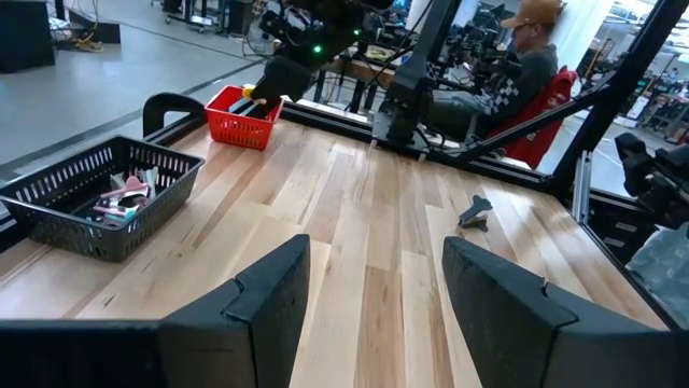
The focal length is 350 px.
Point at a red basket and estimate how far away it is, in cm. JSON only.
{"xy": [242, 130], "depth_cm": 57.8}
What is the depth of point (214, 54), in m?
4.19
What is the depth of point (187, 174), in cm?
38.2
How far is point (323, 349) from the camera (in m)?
0.30
